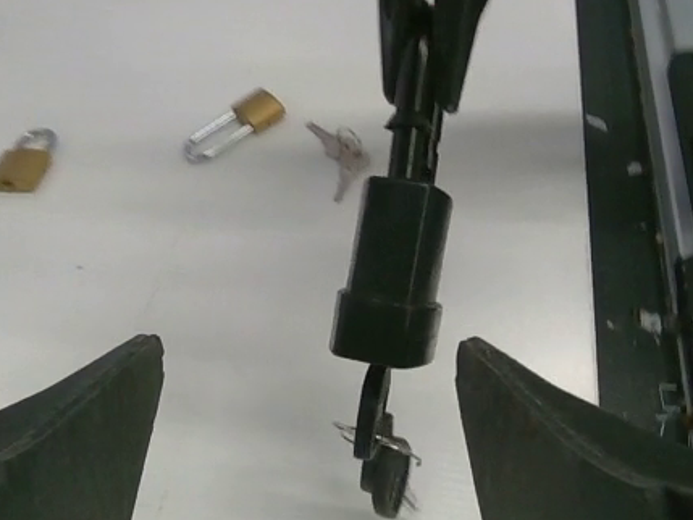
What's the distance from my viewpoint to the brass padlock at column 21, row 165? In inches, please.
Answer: 17.1 inches or so.
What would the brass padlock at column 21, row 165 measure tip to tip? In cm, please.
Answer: Around 5.8 centimeters long.
